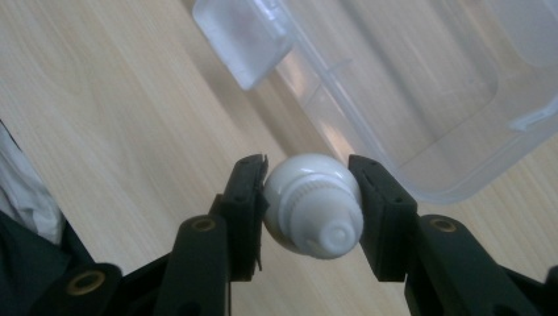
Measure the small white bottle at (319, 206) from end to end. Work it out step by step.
Actual size ≈ 2.5 cm
Endpoints: (270, 206), (359, 206)
Size in pixels = 359 − 270 = 89 px
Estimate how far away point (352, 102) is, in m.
0.255
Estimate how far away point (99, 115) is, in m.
0.238
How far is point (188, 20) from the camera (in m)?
0.246
